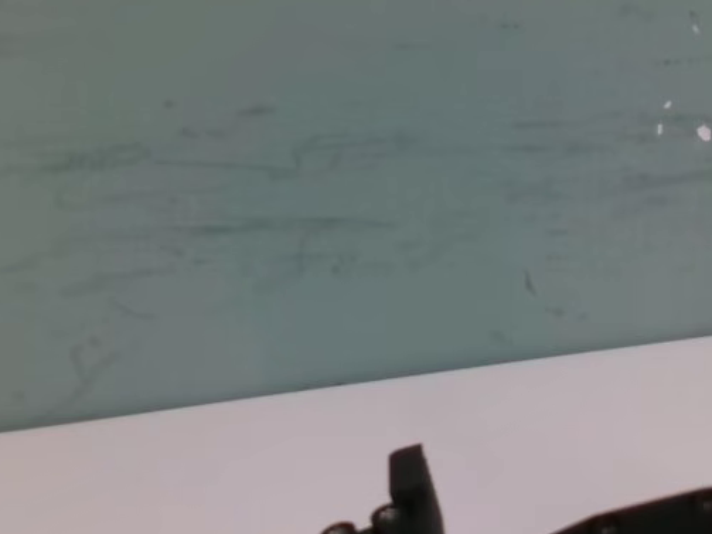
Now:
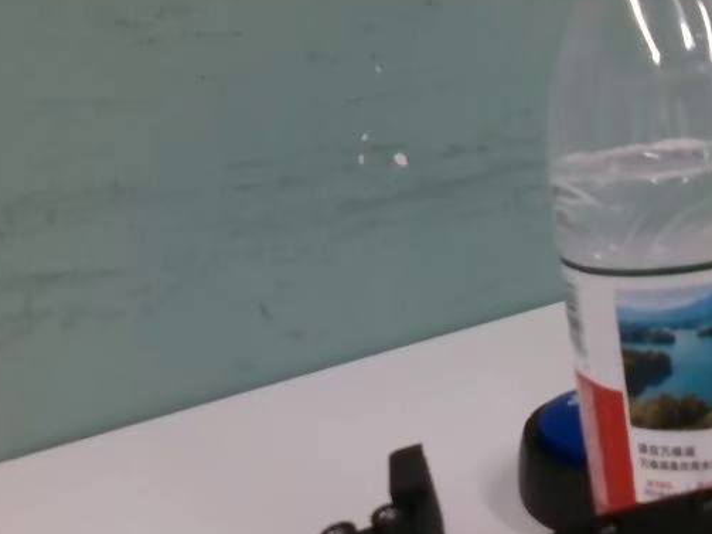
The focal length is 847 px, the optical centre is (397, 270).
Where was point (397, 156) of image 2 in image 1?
[700, 129]
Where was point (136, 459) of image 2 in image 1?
[390, 419]
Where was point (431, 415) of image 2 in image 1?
out of view
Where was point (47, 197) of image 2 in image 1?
[333, 140]
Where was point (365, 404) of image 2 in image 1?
[636, 403]
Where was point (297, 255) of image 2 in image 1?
[572, 228]
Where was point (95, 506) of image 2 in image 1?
[353, 463]
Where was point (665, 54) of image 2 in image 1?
out of view
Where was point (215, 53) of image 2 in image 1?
[522, 0]
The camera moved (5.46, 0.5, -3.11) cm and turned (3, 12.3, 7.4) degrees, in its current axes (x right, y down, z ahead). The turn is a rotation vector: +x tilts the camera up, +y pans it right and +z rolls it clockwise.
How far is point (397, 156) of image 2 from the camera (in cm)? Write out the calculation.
In image 1: (700, 129)
Lens distortion: small
With the camera's turn undone = (700, 129) rotated by (-3, -12.3, -7.4) degrees = (489, 156)
Shift in x = 489 - 397 = 92 px
Pixels from centre = 489 - 397 = 92 px
Depth = (focal length × move right - pixels from centre × move ahead) / shift = (847 × 5.46 - 92 × (-3.11)) / 92 = (4624.62 - (-286.12)) / 92 = 4910.74 / 92 = 53.4 cm
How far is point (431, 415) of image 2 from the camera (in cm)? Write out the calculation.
In image 1: out of view, so can't triangulate
Depth ≈ 46.1 cm
